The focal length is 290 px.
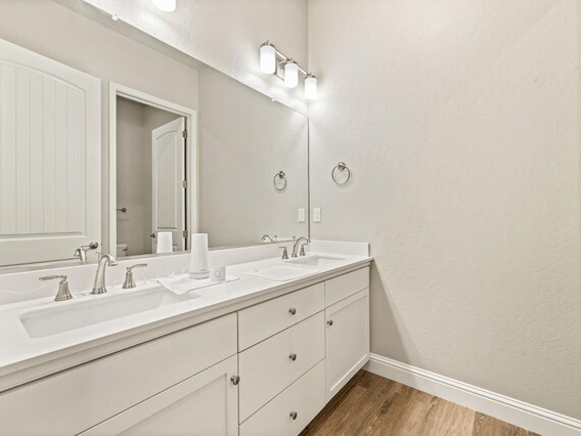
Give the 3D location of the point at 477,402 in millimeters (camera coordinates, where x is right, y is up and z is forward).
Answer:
(1020, -1007, 1579)

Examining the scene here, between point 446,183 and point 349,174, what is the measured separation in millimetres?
633

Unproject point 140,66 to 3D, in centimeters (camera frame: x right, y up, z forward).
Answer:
(-66, 67, 129)

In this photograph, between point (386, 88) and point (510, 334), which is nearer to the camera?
point (510, 334)

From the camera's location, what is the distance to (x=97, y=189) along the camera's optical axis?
114cm

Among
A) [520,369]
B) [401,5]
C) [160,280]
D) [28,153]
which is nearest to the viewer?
[28,153]

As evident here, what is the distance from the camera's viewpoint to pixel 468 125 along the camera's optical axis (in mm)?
1611

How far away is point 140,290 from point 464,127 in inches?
70.8

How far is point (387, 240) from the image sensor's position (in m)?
1.91

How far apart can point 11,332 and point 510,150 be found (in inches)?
81.2

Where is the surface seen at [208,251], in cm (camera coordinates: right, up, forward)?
(-41, -17, 146)

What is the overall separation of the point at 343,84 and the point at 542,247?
1.57 metres

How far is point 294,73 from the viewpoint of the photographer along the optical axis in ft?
6.77

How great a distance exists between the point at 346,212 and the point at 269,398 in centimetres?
131

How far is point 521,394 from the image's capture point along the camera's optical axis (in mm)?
1470

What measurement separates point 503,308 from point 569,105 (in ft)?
3.38

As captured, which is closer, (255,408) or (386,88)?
(255,408)

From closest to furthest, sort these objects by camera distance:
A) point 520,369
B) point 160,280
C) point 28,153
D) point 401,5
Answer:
point 28,153 → point 160,280 → point 520,369 → point 401,5

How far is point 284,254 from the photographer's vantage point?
194 cm

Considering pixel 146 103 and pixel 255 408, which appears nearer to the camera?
pixel 255 408

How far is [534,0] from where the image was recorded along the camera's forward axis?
4.68 feet

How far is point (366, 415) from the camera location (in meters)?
1.54

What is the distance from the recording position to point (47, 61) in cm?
104
